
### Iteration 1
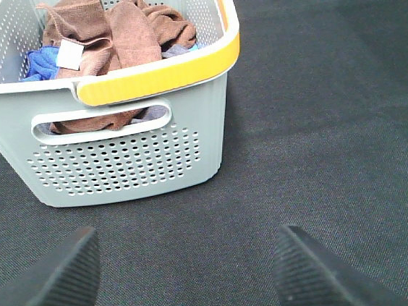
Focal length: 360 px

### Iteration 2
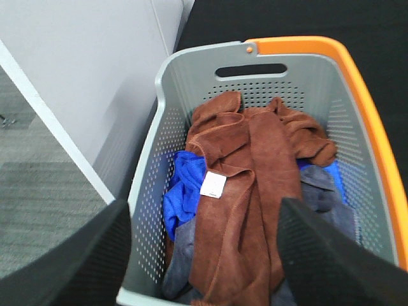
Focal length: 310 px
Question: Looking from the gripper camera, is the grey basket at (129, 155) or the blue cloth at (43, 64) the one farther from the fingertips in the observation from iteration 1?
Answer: The blue cloth

